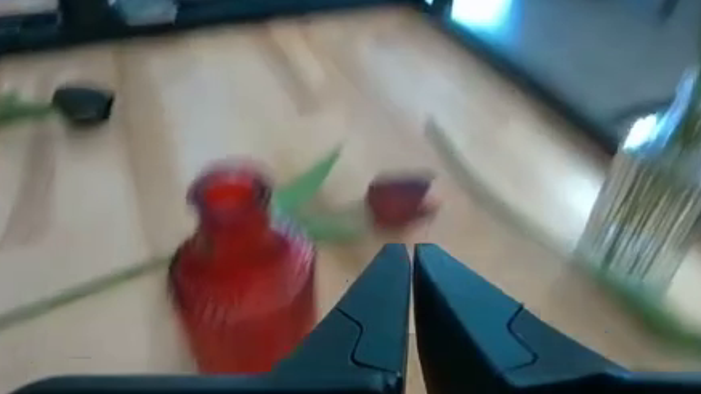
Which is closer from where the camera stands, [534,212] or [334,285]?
[334,285]

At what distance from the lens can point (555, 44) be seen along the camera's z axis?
2545 millimetres

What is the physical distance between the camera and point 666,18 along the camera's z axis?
2.85 m

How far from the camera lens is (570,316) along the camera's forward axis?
30.0 centimetres

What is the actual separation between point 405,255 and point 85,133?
403 mm

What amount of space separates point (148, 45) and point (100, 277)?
0.32 metres

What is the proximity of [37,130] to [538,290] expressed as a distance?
40.3cm

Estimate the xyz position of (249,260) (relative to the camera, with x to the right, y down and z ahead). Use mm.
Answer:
(-36, 23, 191)

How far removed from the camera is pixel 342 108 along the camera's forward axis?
0.46 metres

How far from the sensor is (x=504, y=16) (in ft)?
9.16

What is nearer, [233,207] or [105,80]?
[233,207]

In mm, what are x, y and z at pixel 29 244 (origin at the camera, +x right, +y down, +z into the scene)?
(-202, 30, 335)

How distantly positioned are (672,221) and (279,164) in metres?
0.27

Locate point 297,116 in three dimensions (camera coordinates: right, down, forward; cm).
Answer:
(-4.6, -7.1, 45.3)

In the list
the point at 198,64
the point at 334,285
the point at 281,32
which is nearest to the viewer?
the point at 334,285

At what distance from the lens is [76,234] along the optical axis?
0.34m

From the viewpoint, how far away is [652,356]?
279 millimetres

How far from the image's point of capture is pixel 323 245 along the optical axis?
1.107ft

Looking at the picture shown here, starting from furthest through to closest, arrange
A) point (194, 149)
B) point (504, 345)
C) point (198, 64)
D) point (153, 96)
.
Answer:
point (198, 64) > point (153, 96) > point (194, 149) > point (504, 345)

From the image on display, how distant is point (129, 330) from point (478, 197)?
24.2 cm

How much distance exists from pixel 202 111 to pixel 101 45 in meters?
0.18

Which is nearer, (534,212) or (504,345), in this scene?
(504,345)

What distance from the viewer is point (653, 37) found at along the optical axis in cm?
263.7
